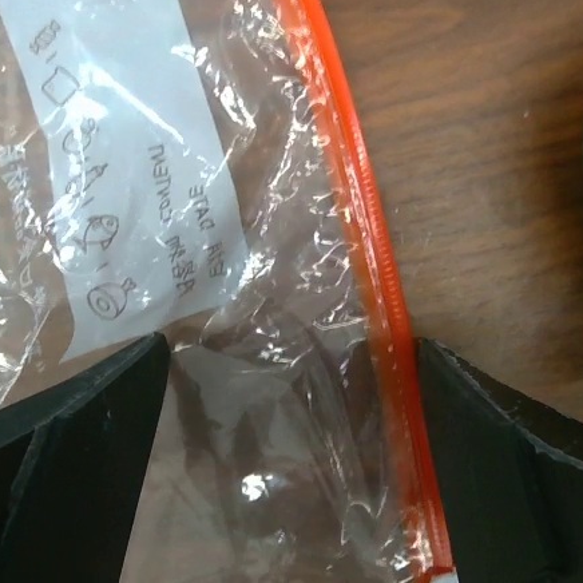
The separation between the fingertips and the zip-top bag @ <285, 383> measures 12 mm.
